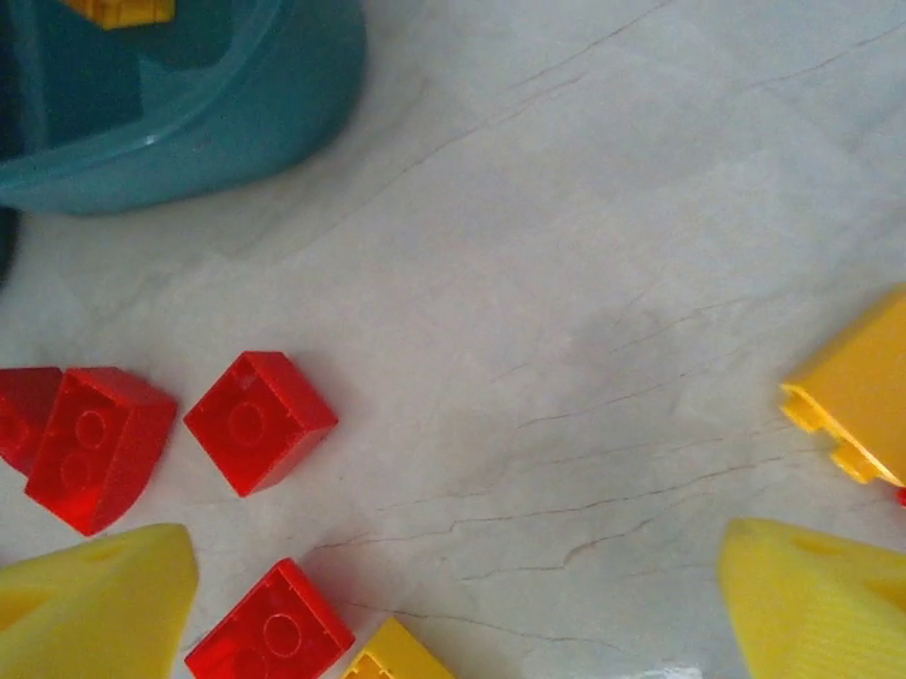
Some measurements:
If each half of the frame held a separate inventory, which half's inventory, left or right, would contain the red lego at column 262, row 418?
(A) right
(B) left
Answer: B
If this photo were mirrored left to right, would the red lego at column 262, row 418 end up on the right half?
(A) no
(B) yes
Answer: B
